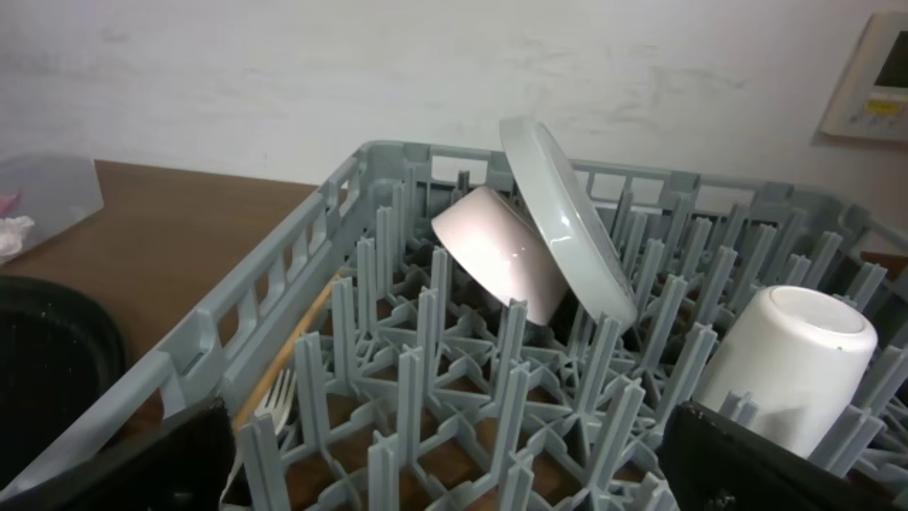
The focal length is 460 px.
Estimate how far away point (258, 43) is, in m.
0.57
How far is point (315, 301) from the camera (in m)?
0.35
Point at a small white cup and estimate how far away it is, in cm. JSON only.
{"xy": [490, 240], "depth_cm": 32.3}
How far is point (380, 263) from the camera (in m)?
0.40
